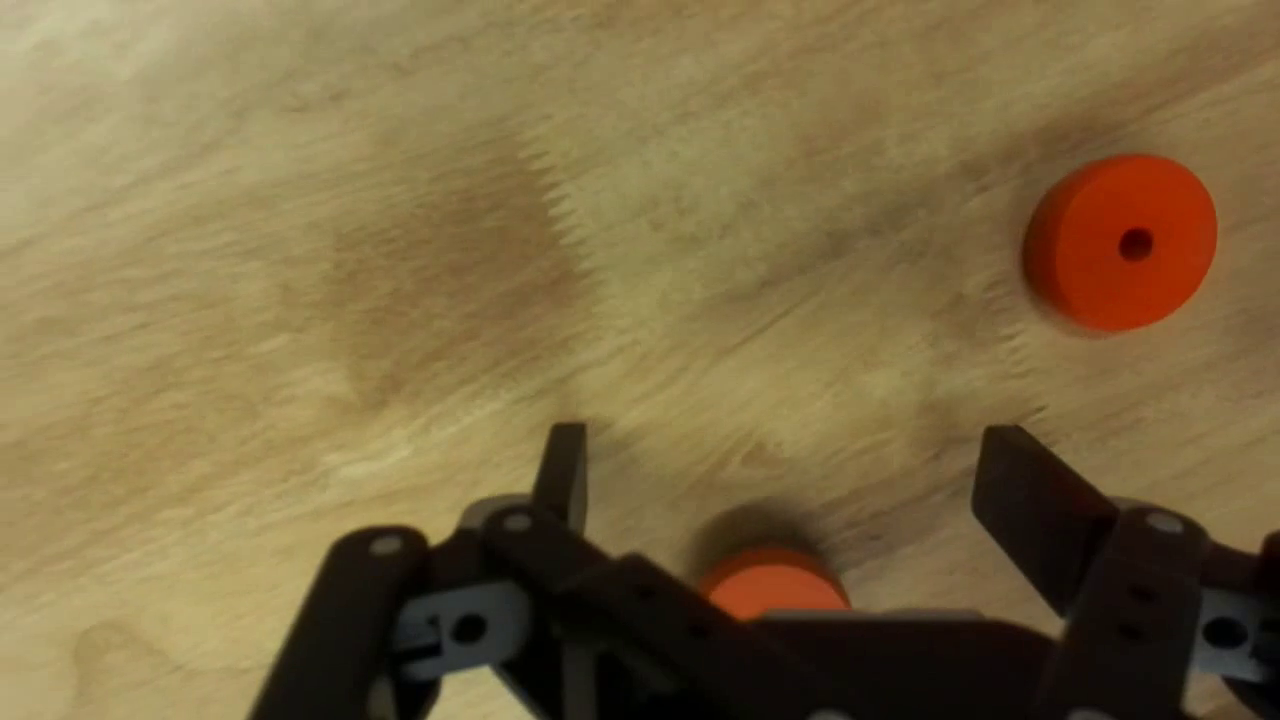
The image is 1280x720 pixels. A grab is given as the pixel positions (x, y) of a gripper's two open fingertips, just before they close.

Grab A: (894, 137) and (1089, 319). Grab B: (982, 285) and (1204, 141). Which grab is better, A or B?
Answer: B

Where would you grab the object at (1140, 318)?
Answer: [[1077, 373], [1141, 103]]

